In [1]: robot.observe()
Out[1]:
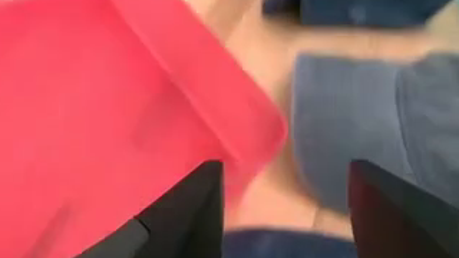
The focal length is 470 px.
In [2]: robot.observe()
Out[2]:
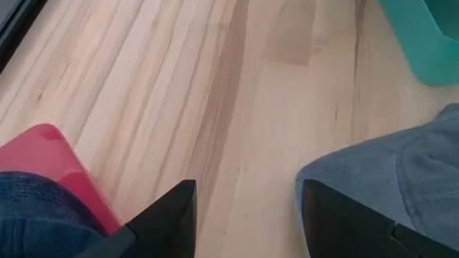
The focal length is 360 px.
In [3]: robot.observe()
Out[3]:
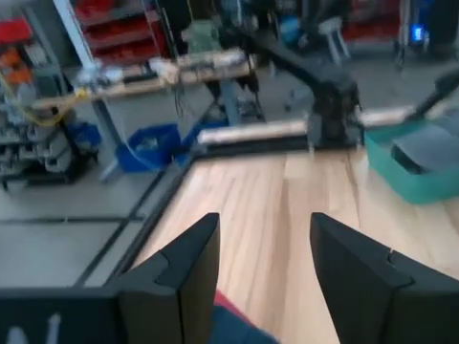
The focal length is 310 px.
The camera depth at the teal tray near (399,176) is 525 mm.
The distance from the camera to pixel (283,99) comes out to 3279 mm.
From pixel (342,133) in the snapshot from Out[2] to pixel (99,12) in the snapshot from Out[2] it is 322 mm.
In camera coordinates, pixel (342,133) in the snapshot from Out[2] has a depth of 332 mm.
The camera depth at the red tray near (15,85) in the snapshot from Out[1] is 322 mm.
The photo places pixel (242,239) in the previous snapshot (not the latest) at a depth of 288 mm.
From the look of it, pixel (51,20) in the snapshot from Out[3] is 4257 mm from the camera.
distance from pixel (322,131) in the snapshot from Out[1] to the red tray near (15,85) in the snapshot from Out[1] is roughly 219 mm
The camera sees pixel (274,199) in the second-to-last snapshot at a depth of 303 mm.
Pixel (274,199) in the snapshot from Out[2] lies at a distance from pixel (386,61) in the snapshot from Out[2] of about 190 mm.
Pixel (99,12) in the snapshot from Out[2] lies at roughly 441 mm from the camera.
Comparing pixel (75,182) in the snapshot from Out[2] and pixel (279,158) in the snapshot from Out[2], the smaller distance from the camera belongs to pixel (75,182) in the snapshot from Out[2].
